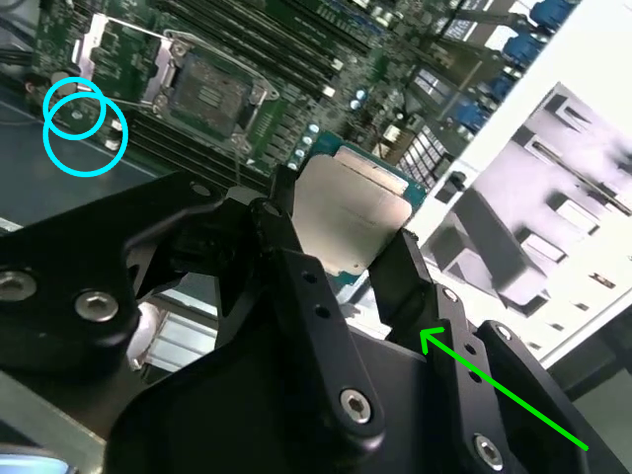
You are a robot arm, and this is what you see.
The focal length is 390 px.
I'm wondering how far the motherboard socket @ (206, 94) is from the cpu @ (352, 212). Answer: Straight line: 24.6 cm.
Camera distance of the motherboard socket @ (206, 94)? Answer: I'd estimate 33.7 cm.
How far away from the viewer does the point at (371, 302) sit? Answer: It's about 28.2 cm away.
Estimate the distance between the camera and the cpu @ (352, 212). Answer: Roughly 14.7 cm.
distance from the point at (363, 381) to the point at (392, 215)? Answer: I'd say 8.8 cm.
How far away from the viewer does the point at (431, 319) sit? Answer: About 11.1 cm from the camera.
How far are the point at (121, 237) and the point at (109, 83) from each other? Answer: Best guess: 32.0 cm.
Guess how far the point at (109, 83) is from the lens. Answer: Around 33.5 cm.
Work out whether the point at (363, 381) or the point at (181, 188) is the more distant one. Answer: The point at (181, 188) lies farther out.
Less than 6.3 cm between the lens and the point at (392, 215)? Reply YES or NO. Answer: NO.
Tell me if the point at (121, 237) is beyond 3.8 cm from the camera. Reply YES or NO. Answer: YES.
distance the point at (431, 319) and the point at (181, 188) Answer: It's about 7.8 cm.
